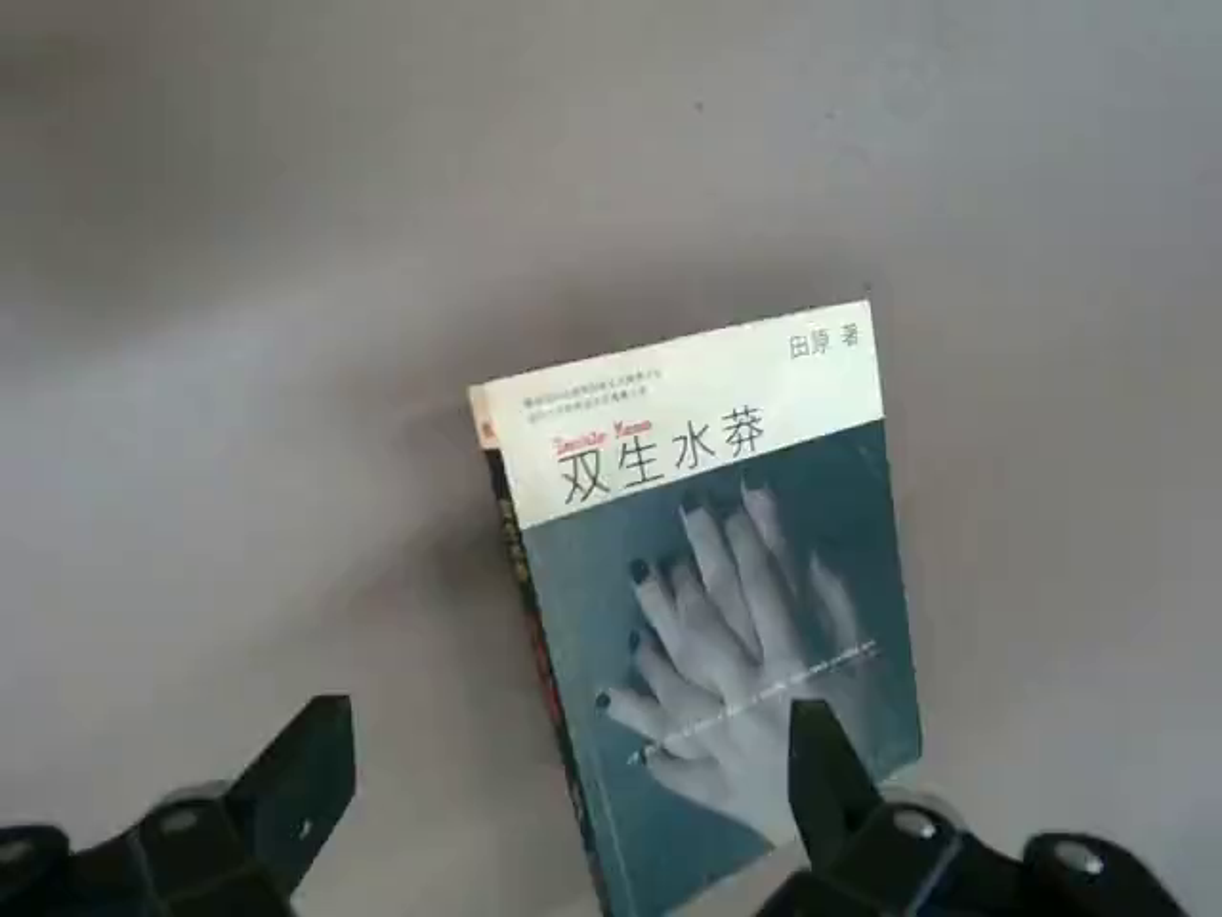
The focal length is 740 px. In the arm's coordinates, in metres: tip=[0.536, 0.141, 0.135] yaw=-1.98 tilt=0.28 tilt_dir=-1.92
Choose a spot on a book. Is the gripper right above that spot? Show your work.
Book: at (699, 612)
Spot straight below the gripper: (501, 562)
Error right in the image ~ 0.072 m
Error up in the image ~ -0.018 m
Image right, in the arm's axes = (cos(yaw), sin(yaw)) = (cos(-1.98), sin(-1.98)) = (-0.398, -0.917)
Image up, in the arm's axes = (-sin(yaw), cos(yaw)) = (0.917, -0.398)
Move = error right * image right + error up * image up = 0.072 * (-0.398, -0.917) + (-0.018) * (0.917, -0.398) = (-0.045, -0.059) m
New position = tip + move = (0.536, 0.141) + (-0.045, -0.059) = (0.491, 0.082) m
Distance to move = sqrt((-0.045)**2 + (-0.059)**2) = 0.074 m
Lined up (within 0.02 m)? 0.074 >= 0.02, so no
